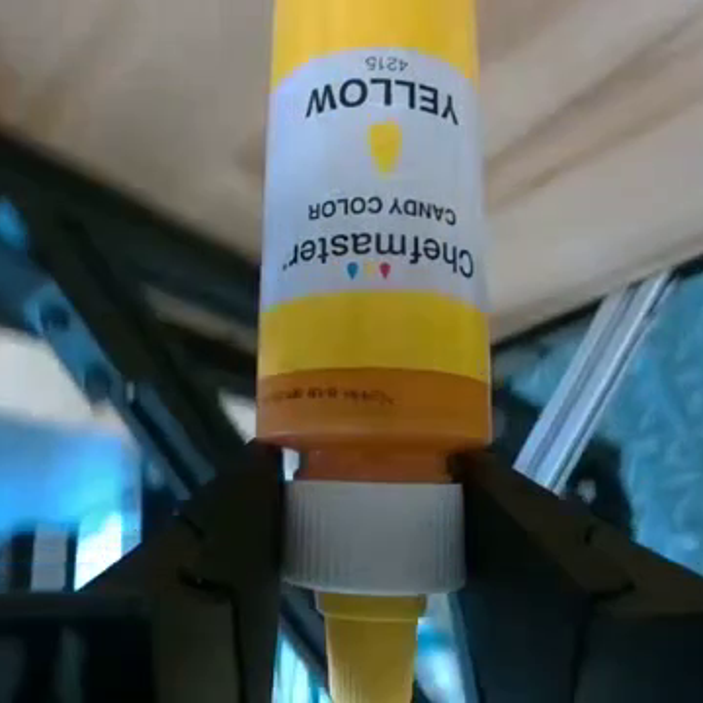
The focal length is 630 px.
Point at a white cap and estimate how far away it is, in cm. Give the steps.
Pixel: (375, 534)
Opposite edges: (373, 594), (376, 483)
Size in pixels = √((376 - 373)² + (594 - 483)²) = 111 px
Real size ≈ 1.5 cm
Depth = focal length × real size / size in pixels = 630 × 1.5 / 111 = 8.5 cm
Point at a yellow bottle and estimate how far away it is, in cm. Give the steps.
Pixel: (375, 340)
Opposite edges: (260, 351), (487, 351)
Size in pixels = 487 - 260 = 227 px
Real size ≈ 3.4 cm
Depth = focal length × real size / size in pixels = 630 × 3.4 / 227 = 9.4 cm
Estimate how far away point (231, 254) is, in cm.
23.2
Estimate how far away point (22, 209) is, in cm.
16.6
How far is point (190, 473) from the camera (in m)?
0.190
